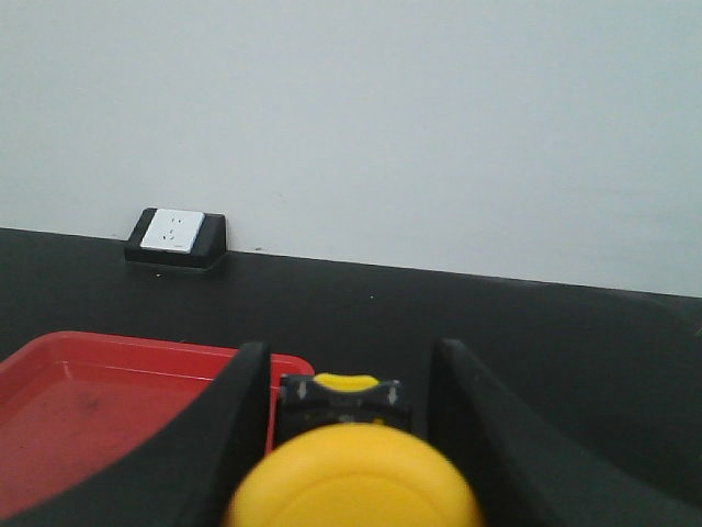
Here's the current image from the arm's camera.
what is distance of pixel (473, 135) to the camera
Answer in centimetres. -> 84.2 centimetres.
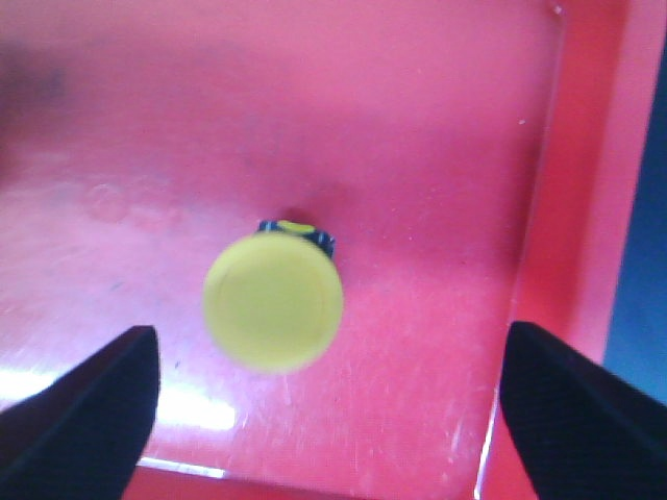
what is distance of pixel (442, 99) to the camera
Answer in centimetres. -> 22.1 centimetres.
